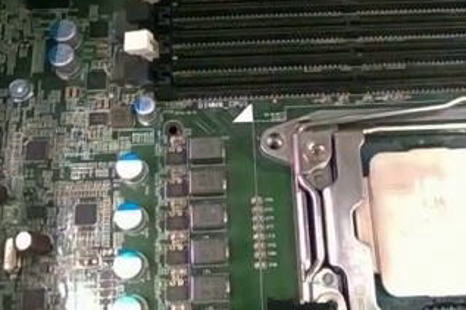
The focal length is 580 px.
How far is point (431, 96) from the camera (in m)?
0.197
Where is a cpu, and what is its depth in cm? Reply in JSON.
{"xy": [437, 213], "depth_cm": 17.6}
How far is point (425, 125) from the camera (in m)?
0.188
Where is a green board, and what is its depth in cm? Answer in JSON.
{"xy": [18, 113], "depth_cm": 19.1}
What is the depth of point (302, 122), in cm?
18.9
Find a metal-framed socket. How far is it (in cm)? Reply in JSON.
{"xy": [312, 187], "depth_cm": 18.1}
